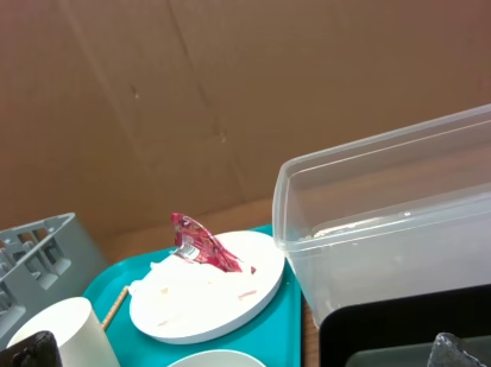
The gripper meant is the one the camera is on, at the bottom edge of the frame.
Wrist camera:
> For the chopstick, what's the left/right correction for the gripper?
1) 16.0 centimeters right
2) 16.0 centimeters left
2
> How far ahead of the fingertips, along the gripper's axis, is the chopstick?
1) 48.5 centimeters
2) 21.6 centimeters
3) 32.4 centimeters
3
